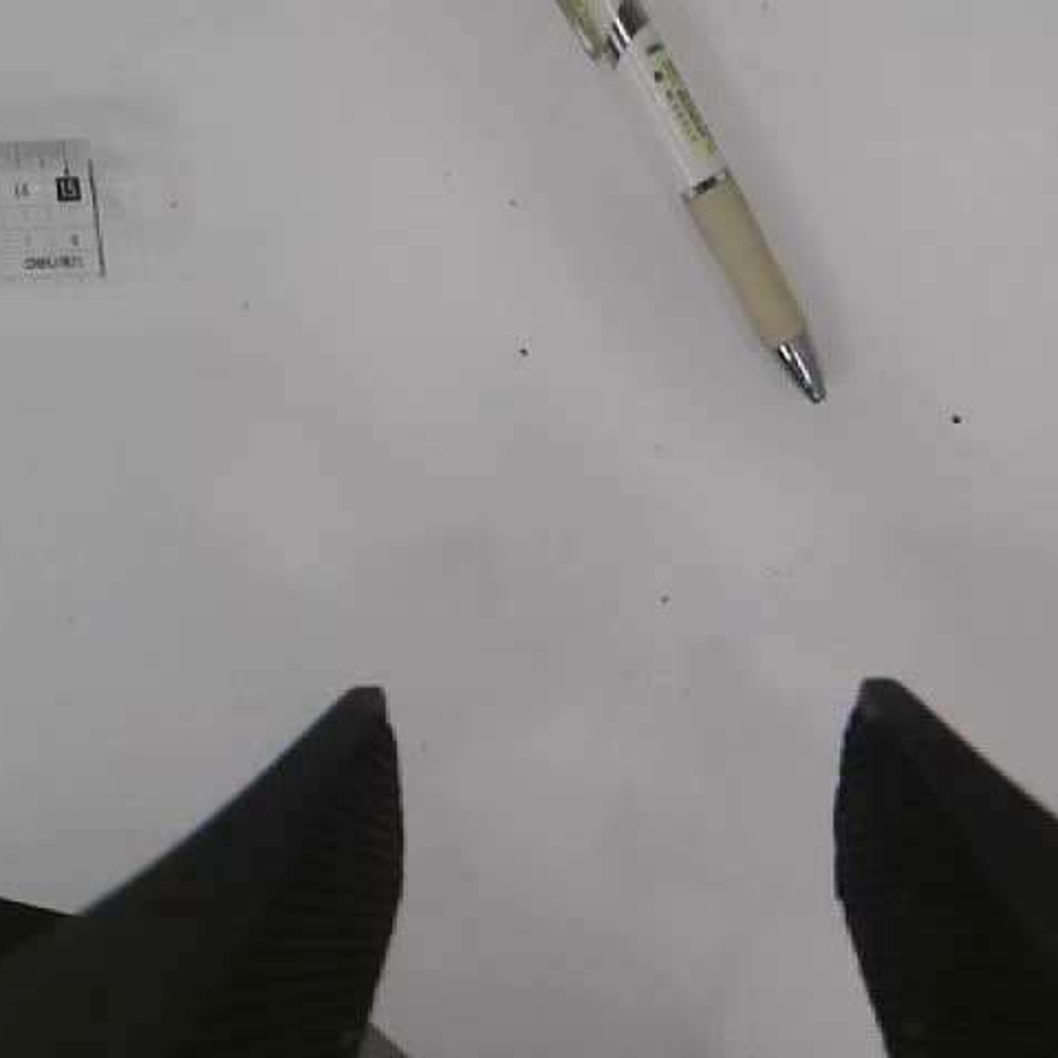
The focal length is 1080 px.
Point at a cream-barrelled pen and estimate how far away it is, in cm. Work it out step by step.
Location: (616, 31)
Edge pixels: (685, 204), (733, 176)
Apparent span = sqrt((733 - 685)^2 + (204 - 176)^2) = 56 px
Actual span ≈ 1.2 cm
Distance from the camera = focal length * actual span / apparent span = 1080 * 1.2 / 56 = 23.1 cm
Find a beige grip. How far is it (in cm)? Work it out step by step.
Location: (730, 225)
Edge pixels: (709, 188), (785, 340)
Apparent span = sqrt((785 - 709)^2 + (340 - 188)^2) = 170 px
Actual span ≈ 3.6 cm
Distance from the camera = focal length * actual span / apparent span = 1080 * 3.6 / 170 = 22.9 cm
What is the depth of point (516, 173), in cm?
24.0
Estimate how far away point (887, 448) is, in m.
0.25
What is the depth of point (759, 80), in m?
0.24
